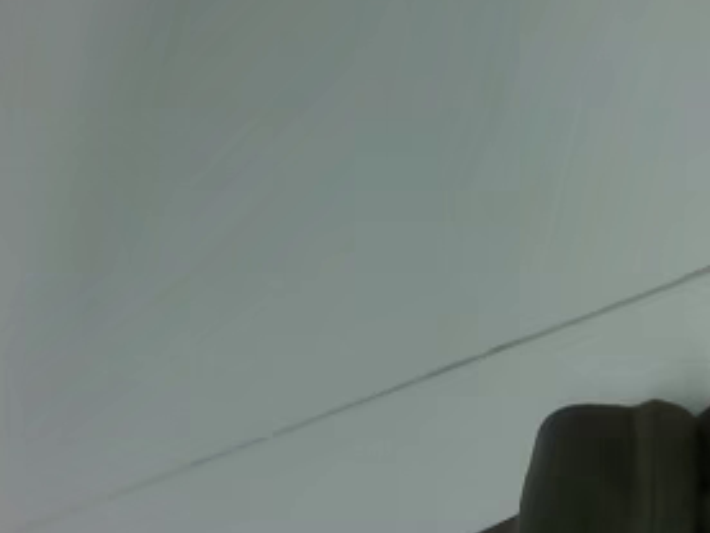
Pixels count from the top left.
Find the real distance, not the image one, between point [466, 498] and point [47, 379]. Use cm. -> About 35.0 cm, straight-line.
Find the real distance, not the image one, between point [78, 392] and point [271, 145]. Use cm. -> About 16.0 cm, straight-line.
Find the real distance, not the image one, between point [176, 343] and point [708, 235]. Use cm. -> About 30.4 cm, straight-line.
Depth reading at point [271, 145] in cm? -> Maybe 72.7 cm.
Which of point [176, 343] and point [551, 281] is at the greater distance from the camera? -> Point [176, 343] lies farther out.
